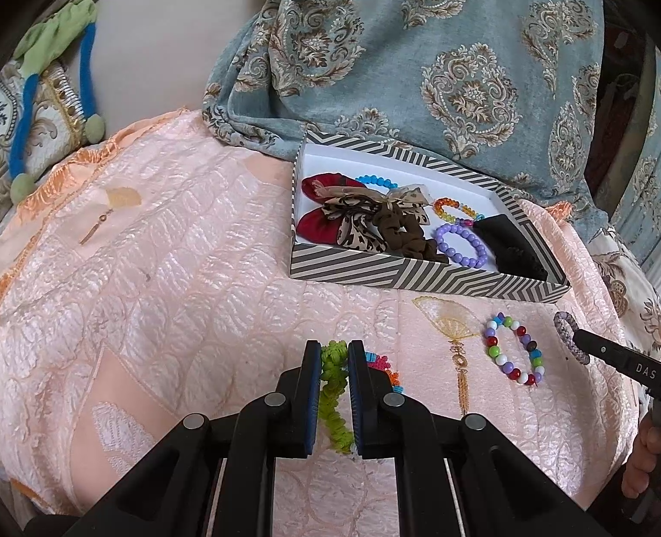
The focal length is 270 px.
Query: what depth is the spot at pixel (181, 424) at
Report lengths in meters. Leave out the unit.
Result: 0.062
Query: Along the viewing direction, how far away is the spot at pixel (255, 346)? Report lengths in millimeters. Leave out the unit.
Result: 149
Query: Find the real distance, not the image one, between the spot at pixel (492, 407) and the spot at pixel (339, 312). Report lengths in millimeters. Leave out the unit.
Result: 132
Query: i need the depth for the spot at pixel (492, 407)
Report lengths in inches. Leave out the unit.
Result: 5.5
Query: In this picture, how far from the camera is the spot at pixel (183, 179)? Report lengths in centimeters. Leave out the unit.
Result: 26.6
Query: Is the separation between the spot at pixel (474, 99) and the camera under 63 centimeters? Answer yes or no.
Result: Yes.
